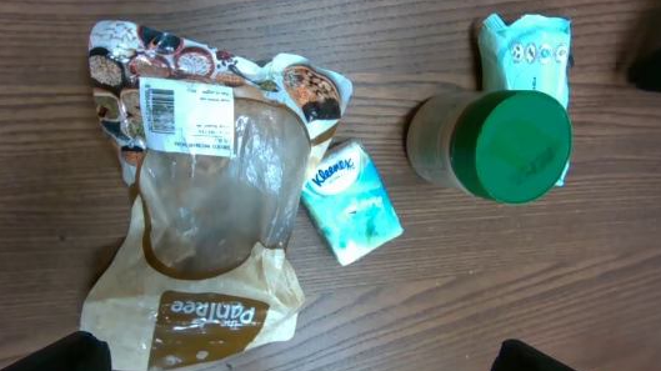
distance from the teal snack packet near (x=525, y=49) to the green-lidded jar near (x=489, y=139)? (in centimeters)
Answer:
Just about 10.3 cm.
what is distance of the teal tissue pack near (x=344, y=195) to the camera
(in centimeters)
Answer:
About 27.5 cm from the camera.
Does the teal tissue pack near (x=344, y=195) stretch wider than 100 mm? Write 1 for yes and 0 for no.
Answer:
0
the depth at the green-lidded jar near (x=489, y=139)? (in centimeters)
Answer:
About 22.7 cm from the camera.
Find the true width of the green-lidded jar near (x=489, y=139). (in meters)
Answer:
Around 0.062 m, I'd say.
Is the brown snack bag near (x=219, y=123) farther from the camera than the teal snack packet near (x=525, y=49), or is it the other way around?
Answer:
The teal snack packet is farther.
